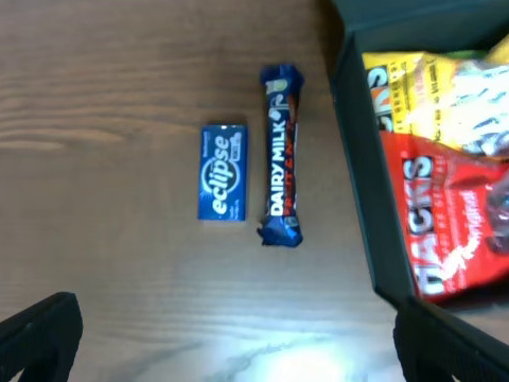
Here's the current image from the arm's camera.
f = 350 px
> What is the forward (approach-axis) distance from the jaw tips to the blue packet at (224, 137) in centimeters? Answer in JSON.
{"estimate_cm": 19.9}
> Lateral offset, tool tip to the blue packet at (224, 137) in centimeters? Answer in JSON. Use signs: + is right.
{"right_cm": -0.8}
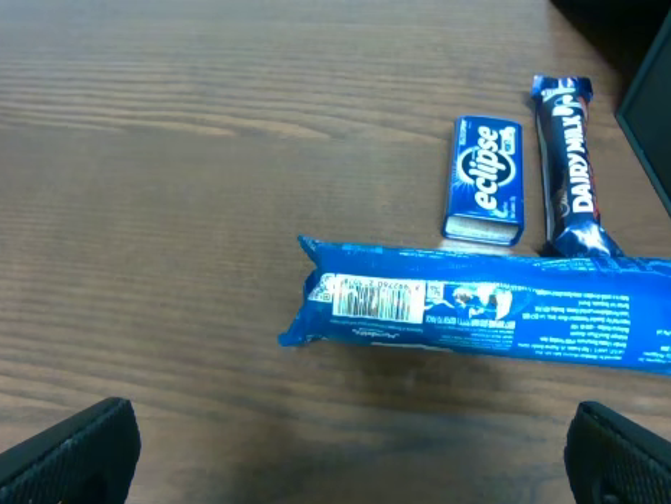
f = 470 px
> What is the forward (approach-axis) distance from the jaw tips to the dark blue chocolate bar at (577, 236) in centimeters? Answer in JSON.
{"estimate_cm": 13.4}
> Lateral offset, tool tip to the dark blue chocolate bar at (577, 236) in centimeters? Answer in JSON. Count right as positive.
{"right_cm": 11.0}
